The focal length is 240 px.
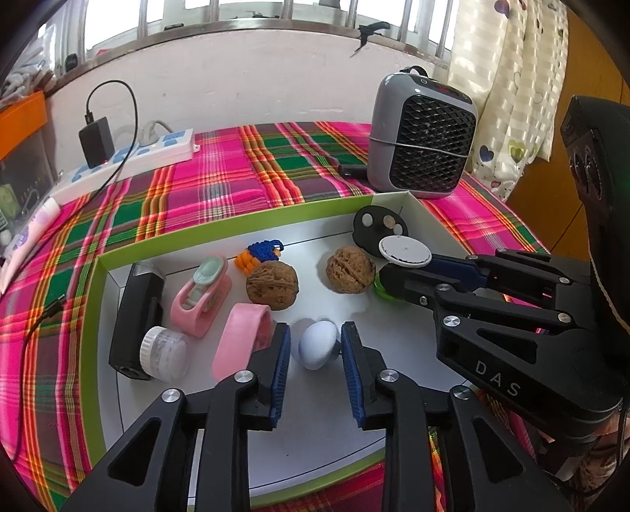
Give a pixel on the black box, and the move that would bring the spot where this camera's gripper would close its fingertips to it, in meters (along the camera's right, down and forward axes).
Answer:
(135, 316), offset (-0.092, -0.010, -0.032)

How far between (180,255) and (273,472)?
0.136m

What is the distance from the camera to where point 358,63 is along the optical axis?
0.375 m

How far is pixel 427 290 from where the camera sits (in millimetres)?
114

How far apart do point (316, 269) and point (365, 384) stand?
99mm

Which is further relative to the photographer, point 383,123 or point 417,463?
point 383,123

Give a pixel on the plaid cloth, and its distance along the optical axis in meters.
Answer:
(220,181), 0.233 meters

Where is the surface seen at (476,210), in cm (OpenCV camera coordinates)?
(21.3, -7.6, 26.1)

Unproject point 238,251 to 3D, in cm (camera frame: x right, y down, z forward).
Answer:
(-5.1, -1.1, 15.7)

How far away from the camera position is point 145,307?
0.106 m

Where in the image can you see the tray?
(99, 316)

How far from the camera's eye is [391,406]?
0.065m

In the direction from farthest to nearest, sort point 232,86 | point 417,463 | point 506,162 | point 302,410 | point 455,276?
point 506,162
point 232,86
point 455,276
point 302,410
point 417,463

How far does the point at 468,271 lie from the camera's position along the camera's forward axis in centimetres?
12.0

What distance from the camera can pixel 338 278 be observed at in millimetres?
141

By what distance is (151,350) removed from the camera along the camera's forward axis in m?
0.090

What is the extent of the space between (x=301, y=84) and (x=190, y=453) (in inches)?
21.39

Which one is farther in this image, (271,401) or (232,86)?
(232,86)

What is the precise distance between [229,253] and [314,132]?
30.5 cm

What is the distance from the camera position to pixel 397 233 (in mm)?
178
